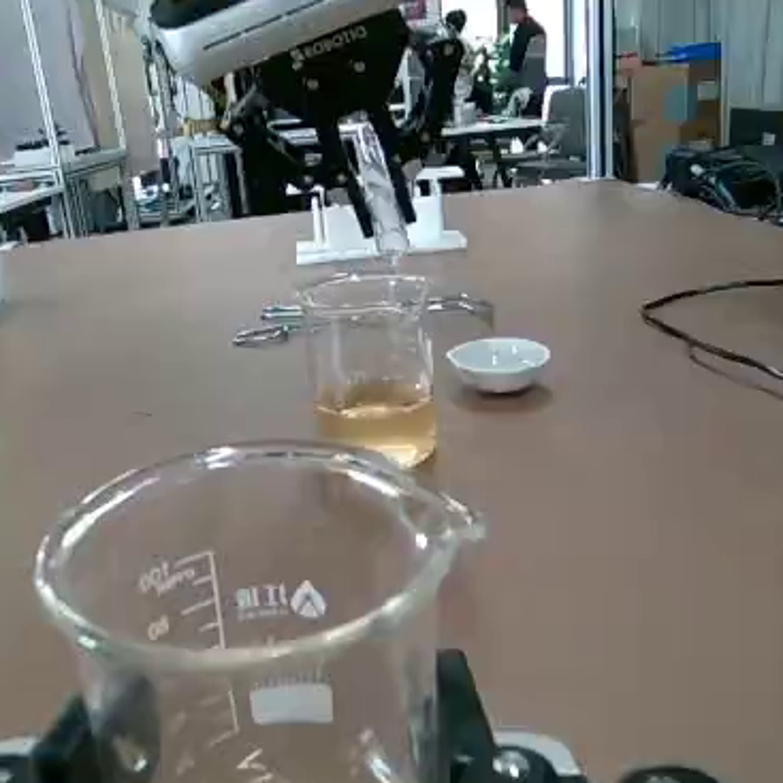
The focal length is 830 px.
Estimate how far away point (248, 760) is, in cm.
11.8
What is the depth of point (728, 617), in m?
0.31
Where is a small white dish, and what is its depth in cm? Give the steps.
Location: (493, 363)
Endpoints: (453, 365), (545, 365)
Span in pixels = 545 − 453 = 92 px
Physical span ≈ 5.9 cm
Depth = focal length × physical span / span in pixels = 830 × 5.9 / 92 = 53.2 cm
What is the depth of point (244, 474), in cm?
15.9
